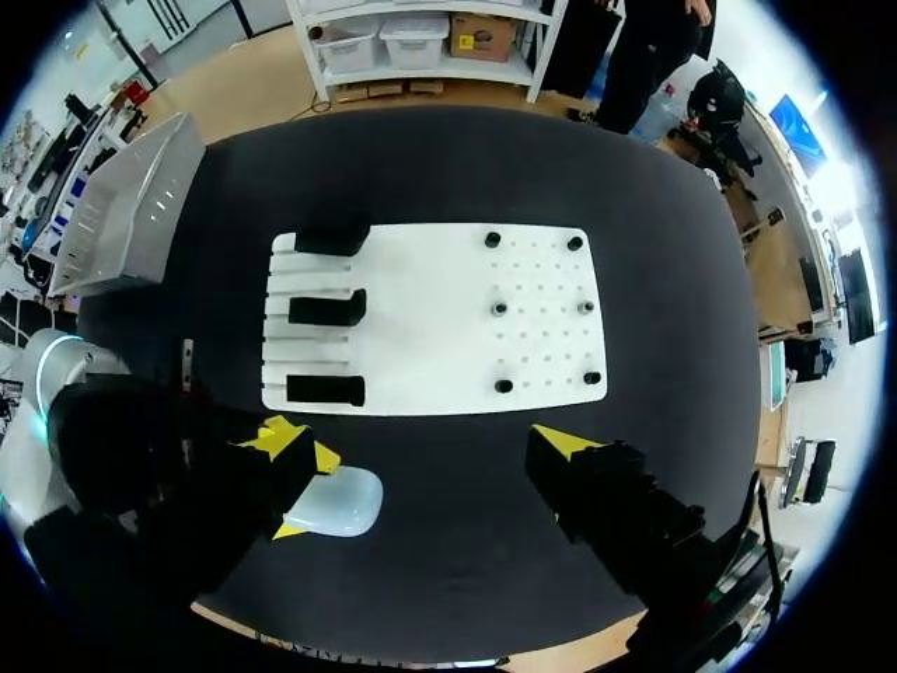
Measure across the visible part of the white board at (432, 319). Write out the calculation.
Real size ≈ 15.6 cm
Edge pixels: (430, 225), (435, 414)
Apparent size = √((435 − 430)² + (414 − 225)²) = 189 px
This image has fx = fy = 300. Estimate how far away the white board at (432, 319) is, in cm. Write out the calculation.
Depth = focal length × real size / apparent size = 300 × 15.6 / 189 = 24.8 cm
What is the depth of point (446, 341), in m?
0.229
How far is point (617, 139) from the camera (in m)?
0.280
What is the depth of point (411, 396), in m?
0.222
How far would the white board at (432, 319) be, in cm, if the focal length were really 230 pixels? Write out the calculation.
Depth = focal length × real size / apparent size = 230 × 15.6 / 189 = 19.0 cm
